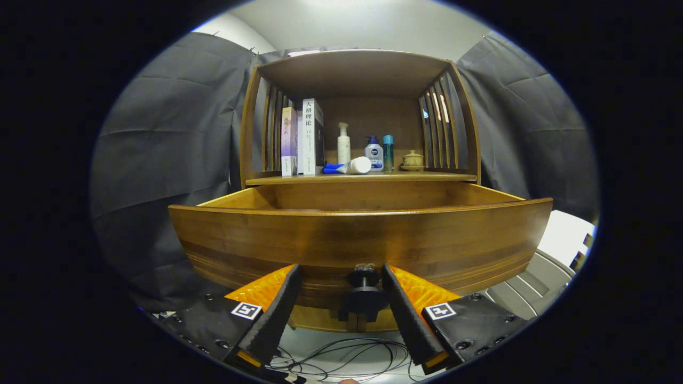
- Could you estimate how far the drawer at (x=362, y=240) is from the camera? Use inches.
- 5.6 inches from the camera.
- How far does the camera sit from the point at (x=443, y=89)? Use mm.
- 361 millimeters from the camera.
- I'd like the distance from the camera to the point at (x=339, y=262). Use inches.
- The point at (x=339, y=262) sits about 5.8 inches away.
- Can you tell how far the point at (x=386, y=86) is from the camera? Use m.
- Depth: 0.490 meters.
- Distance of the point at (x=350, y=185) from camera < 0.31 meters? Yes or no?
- no
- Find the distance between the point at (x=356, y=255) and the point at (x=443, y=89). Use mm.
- I'd say 567 millimeters.
